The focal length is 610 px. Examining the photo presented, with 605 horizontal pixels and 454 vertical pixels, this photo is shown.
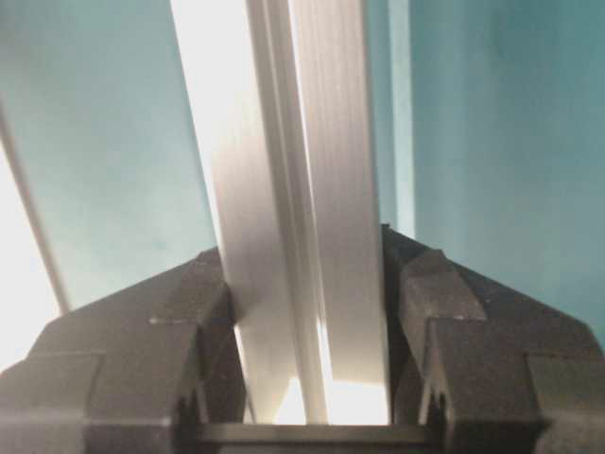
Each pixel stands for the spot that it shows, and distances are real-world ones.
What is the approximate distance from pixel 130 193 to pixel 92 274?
3.33 inches

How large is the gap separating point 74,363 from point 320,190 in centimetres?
5.0

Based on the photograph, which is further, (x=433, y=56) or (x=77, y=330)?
(x=433, y=56)

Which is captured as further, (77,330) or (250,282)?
(250,282)

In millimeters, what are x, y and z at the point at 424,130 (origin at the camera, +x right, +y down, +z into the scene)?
(87, -73, 422)

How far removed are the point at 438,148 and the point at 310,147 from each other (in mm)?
337

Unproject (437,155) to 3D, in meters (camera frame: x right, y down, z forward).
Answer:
(0.096, -0.056, 0.428)

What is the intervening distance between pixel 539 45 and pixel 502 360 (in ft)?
1.185

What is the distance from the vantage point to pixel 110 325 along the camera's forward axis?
92 mm

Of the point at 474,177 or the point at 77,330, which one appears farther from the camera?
the point at 474,177

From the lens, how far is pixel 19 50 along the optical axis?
41.7 cm

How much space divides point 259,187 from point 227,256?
1.5cm

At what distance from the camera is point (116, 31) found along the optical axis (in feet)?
1.338

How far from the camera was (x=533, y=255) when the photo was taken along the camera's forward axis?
1.497ft

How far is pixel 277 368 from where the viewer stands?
122mm

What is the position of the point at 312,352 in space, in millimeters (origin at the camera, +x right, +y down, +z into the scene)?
(3, 23, 124)

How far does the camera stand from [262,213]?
10.9cm

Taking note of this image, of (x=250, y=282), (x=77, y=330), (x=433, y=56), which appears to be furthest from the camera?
(x=433, y=56)

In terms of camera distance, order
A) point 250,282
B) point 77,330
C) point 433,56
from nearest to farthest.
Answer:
point 77,330
point 250,282
point 433,56

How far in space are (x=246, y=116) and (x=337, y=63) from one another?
0.057 ft

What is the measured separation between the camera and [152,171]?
454mm

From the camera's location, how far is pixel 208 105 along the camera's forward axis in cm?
10.3

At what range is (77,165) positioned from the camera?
45.6 cm
